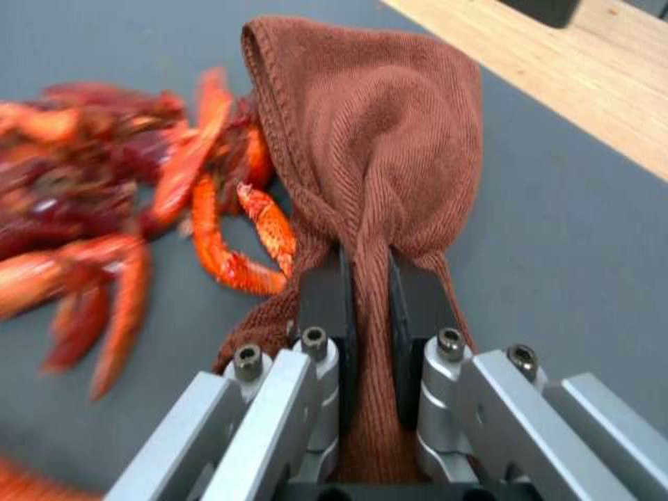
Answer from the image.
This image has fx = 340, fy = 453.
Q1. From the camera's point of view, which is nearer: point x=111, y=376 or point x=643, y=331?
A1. Point x=111, y=376.

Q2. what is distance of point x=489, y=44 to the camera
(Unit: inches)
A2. About 10.6 inches.

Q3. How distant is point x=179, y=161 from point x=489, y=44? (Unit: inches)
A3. About 9.8 inches.

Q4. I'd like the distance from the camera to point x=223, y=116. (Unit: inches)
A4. About 6.1 inches.

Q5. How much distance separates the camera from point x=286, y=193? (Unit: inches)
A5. About 6.1 inches.

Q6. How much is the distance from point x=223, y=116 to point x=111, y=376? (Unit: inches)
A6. About 3.7 inches.

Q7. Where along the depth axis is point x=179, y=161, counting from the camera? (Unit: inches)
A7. About 5.6 inches.

